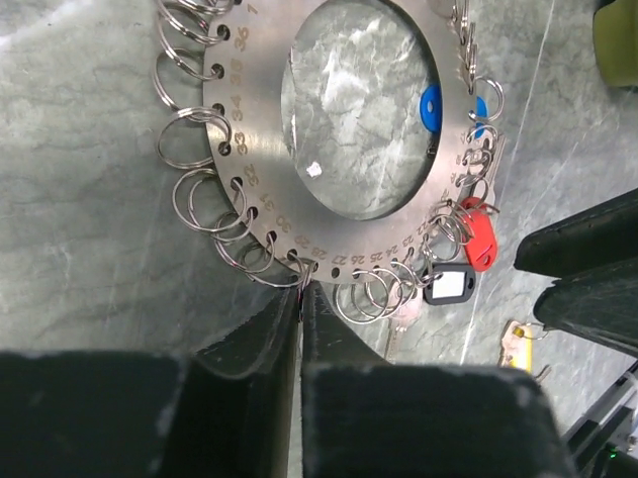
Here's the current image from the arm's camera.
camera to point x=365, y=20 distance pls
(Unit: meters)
Roughly 0.158 meters from the viewpoint.
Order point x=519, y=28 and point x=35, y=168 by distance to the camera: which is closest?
Should be point x=35, y=168.
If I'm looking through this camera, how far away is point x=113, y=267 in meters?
That's 0.115 meters.
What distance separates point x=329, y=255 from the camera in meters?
About 0.158 meters from the camera.
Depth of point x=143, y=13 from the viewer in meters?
Approximately 0.110 meters.
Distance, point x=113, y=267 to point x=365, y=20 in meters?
Around 0.131 meters.
